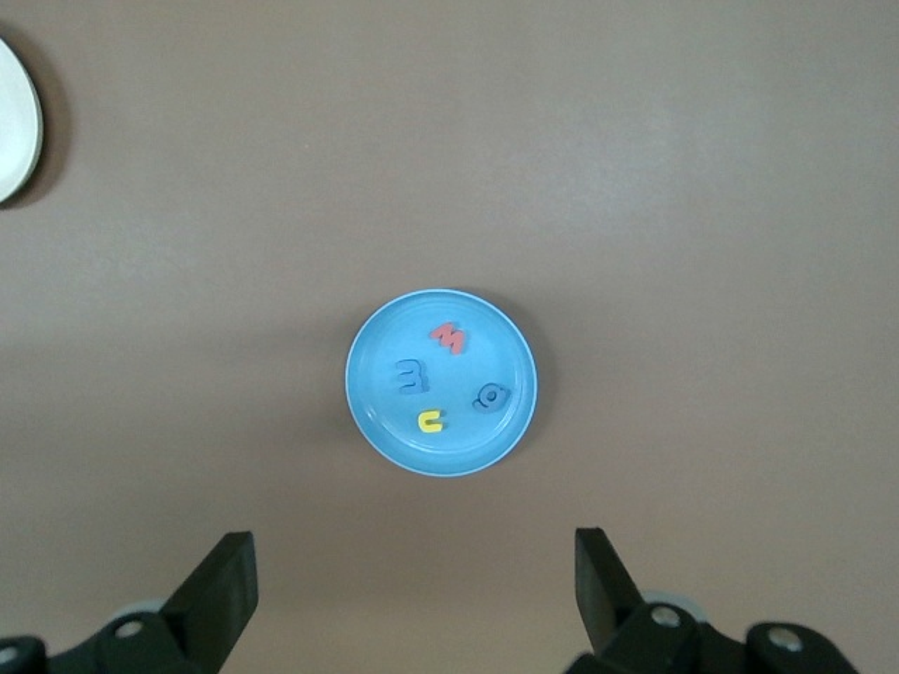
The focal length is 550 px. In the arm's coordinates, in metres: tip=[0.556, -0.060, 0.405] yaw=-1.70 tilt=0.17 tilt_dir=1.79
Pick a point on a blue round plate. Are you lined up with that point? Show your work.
Blue round plate: at (441, 371)
Where the gripper would land: (499, 330)
Error right in the picture ~ -0.060 m
Error up in the picture ~ -0.044 m
Picture right, in the arm's axes = (cos(yaw), sin(yaw)) = (cos(-1.70), sin(-1.70)) = (-0.129, -0.992)
Picture up, in the arm's axes = (-sin(yaw), cos(yaw)) = (0.992, -0.129)
Move = error right * picture right + error up * picture up = -0.060 * (-0.129, -0.992) + (-0.044) * (0.992, -0.129) = (-0.036, 0.065) m
New position = tip + move = (0.556, -0.060) + (-0.036, 0.065) = (0.520, 0.005) m
Length of the move = sqrt((-0.036)**2 + 0.065**2) = 0.074 m
Lined up (within 0.02 m)? 0.074 >= 0.02, so no
